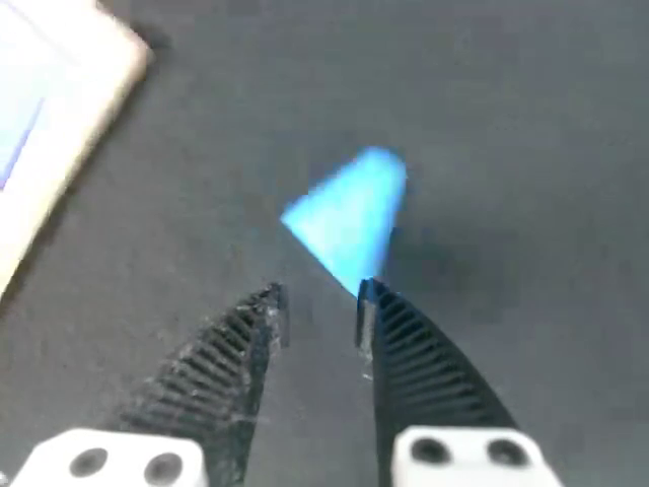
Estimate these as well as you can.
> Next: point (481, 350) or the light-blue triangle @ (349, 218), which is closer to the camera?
The light-blue triangle @ (349, 218).
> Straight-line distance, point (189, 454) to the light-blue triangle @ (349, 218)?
79 mm.
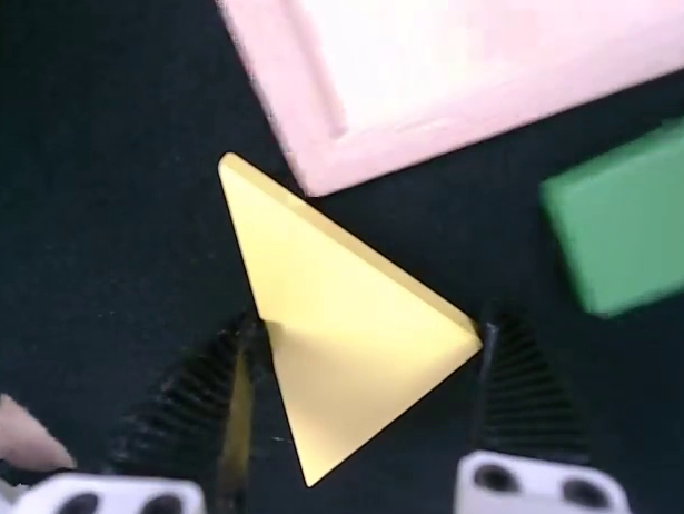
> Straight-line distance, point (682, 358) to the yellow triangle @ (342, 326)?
97 mm.
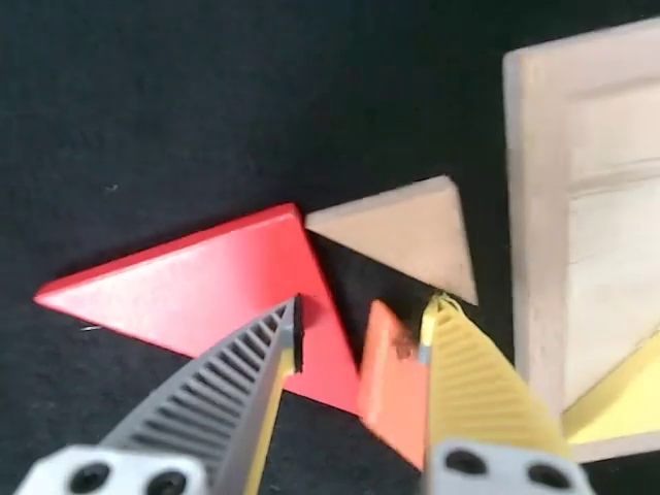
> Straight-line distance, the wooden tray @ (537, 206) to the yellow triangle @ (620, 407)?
71 mm.
